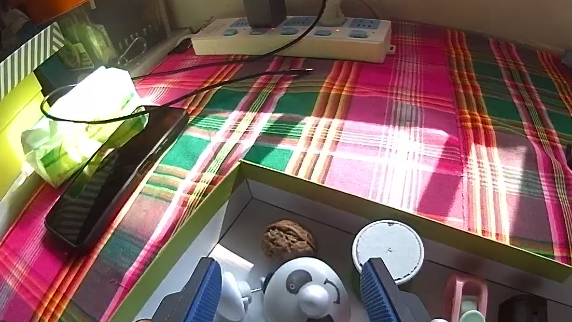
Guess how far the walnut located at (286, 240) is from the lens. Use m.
Its depth is about 0.162 m.
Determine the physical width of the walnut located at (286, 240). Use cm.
Around 2.7 cm, I'd say.
